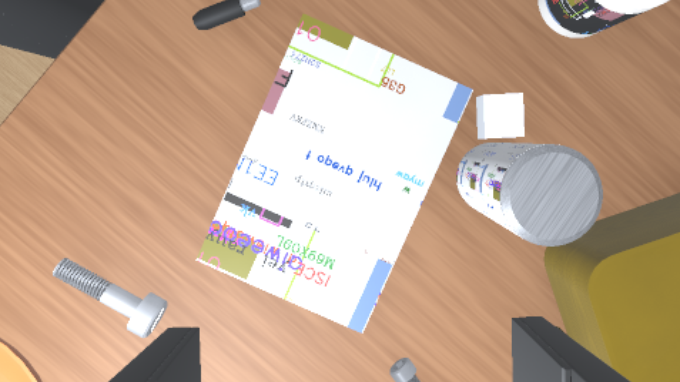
Prompt: Based on this photo, what's the distance between pixel (459, 96) and the plug located at (224, 12) in centimeters? Round it. Digits only.
Response: 18

Prompt: Determine the distance from pixel (596, 260) to pixel (479, 4). Use centimeters. Round it. Digits only.
Response: 20

Prompt: Can you tell how far pixel (459, 96) is from the camera in centimeters? Round it. Digits only.
Response: 39

Prompt: Could you work out the distance between the can located at (532, 190) and pixel (466, 144) in centimeters? Round it. Digits only.
Response: 14

